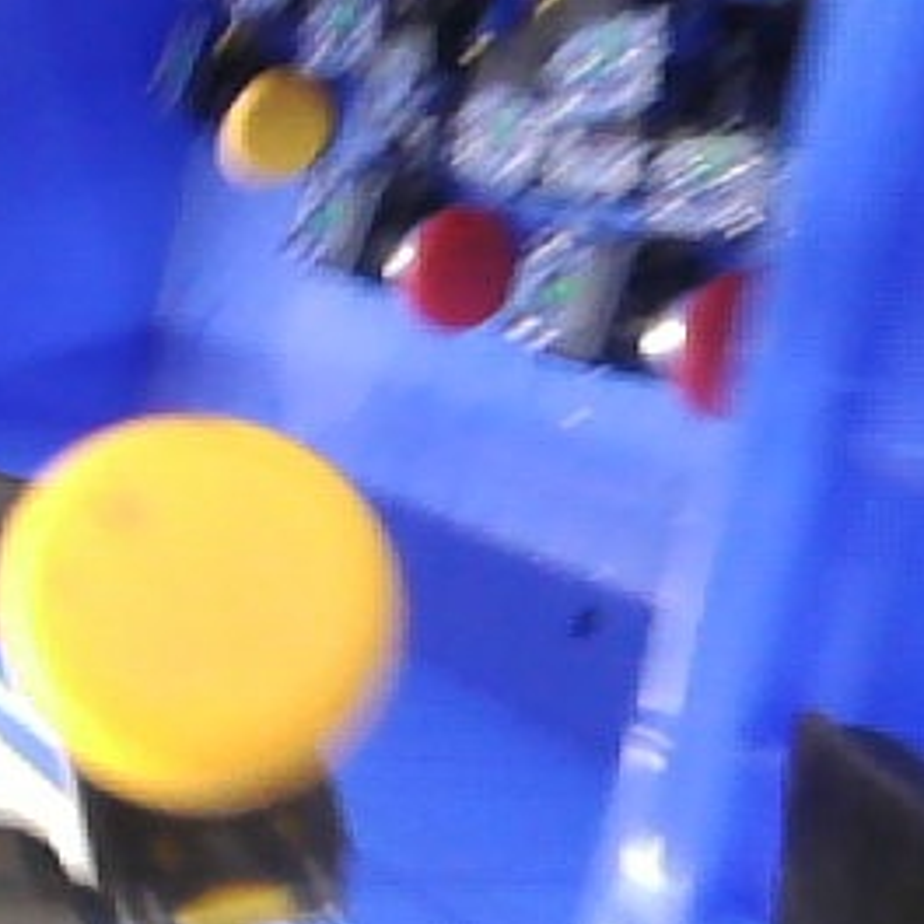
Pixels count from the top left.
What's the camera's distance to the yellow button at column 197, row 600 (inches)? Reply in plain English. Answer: From the lens, the yellow button at column 197, row 600 is about 5.9 in away.
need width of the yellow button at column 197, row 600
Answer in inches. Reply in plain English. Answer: From the image, the width of the yellow button at column 197, row 600 is estimated at 1.3 in.
